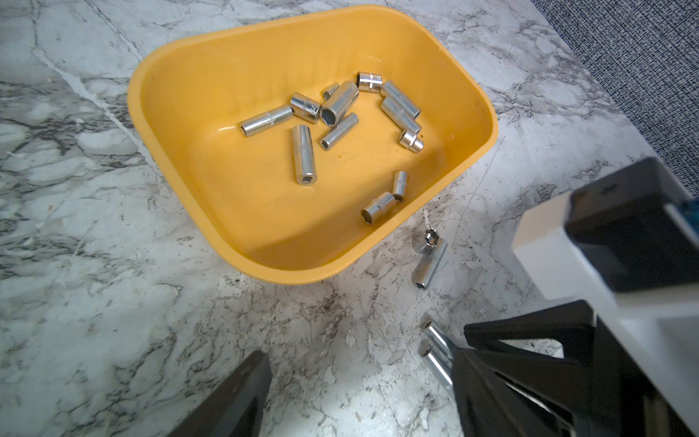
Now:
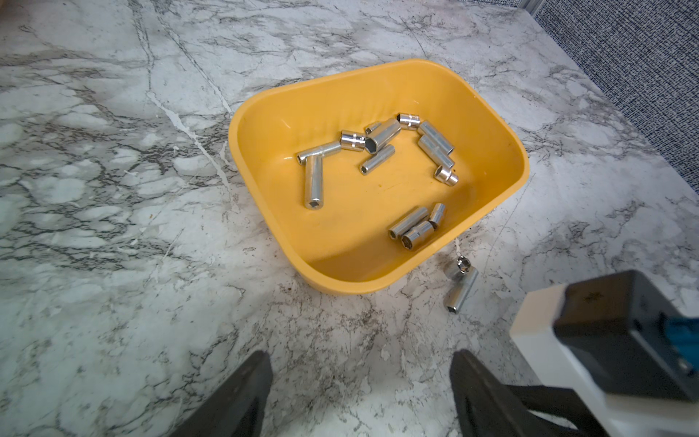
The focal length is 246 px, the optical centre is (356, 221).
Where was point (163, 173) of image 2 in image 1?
[63, 153]
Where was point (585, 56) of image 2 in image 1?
[555, 10]
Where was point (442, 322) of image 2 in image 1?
[411, 299]
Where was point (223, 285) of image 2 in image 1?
[154, 284]
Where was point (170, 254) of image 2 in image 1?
[81, 252]
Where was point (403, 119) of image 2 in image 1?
[363, 79]
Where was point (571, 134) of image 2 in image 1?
[541, 94]
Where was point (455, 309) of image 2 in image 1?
[424, 285]
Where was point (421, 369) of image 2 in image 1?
[390, 350]
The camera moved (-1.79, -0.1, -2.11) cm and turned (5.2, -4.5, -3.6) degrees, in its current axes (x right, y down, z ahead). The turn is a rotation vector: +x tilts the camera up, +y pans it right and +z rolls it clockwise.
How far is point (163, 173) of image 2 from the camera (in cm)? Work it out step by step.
Same point in image 1: (63, 153)
Lens distortion: small
With the camera's turn undone = (63, 153) rotated by (-5.2, 4.5, 3.6) degrees = (115, 165)
Shift in x = 115 - 163 = -48 px
Pixels from centre = 115 - 356 = -241 px
Depth = (focal length * move right - pixels from centre * move ahead) / shift = (246 * (-1.79) - (-241) * (-2.11)) / (-48) = (-440.34 - 508.51) / (-48) = -948.85 / (-48) = 19.8 cm
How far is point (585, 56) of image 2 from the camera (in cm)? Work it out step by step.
Same point in image 1: (555, 10)
Lens distortion: small, but non-square pixels can throw off triangulation
Depth by eye: about 51.7 cm
